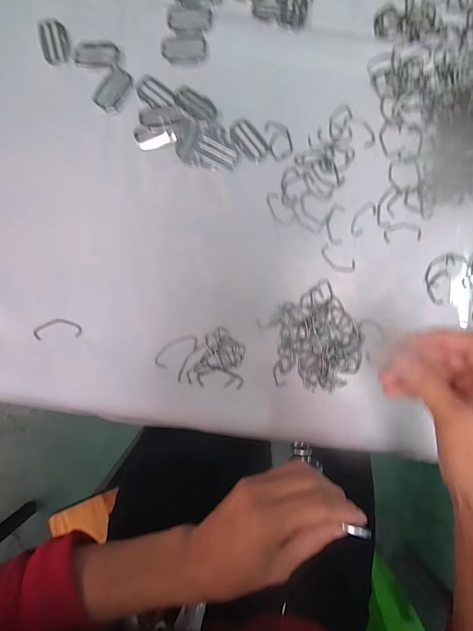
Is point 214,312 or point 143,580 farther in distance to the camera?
point 214,312

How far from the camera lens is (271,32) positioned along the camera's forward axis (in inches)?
14.83

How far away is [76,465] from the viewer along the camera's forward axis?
1083 millimetres

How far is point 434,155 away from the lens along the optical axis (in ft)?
1.213

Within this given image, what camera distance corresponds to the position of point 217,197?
0.367 metres

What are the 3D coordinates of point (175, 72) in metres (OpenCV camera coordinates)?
(-0.062, -0.248, 0.371)

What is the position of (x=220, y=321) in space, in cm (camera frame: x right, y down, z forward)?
(-1.5, 0.7, 35.5)

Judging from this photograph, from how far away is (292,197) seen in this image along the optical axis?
367 millimetres

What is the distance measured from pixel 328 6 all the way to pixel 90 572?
0.563 metres

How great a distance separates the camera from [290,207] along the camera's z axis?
366mm

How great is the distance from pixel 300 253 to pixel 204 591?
294mm

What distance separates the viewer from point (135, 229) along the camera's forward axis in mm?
367

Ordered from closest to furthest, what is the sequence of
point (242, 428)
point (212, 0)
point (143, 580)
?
point (143, 580) → point (242, 428) → point (212, 0)

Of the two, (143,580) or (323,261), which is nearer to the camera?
(143,580)

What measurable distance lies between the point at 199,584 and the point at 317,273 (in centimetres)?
27.8

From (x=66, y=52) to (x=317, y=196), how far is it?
0.296m

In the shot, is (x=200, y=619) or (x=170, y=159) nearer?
(x=200, y=619)

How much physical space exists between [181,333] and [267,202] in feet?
0.528

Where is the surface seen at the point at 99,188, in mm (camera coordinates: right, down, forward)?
(-138, -128, 366)

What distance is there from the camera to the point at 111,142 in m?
0.370

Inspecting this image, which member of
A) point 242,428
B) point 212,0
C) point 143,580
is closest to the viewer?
point 143,580

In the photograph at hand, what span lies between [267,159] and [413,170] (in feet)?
0.504

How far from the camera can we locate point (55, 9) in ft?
1.240
